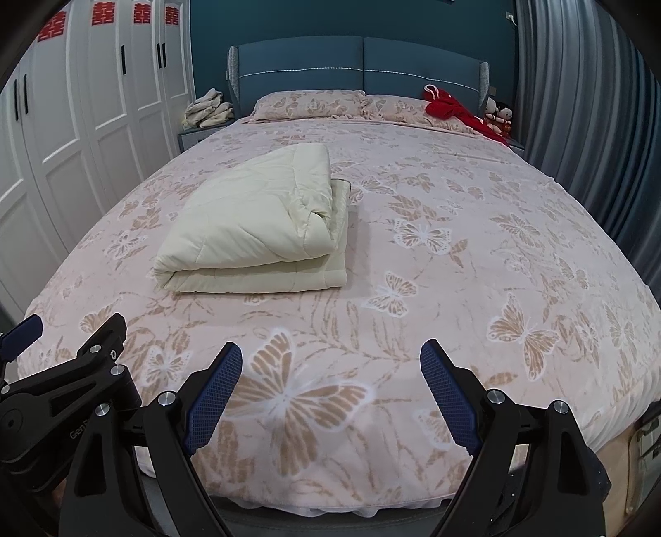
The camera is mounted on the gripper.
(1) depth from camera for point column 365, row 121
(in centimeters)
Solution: about 121.0cm
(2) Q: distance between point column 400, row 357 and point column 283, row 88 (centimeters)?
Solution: about 185.2cm
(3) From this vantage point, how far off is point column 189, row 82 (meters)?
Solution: about 1.442m
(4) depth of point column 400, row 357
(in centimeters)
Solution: about 26.4cm
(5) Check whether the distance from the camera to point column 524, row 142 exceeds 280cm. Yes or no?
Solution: no
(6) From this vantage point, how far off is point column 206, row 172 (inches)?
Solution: about 26.9in
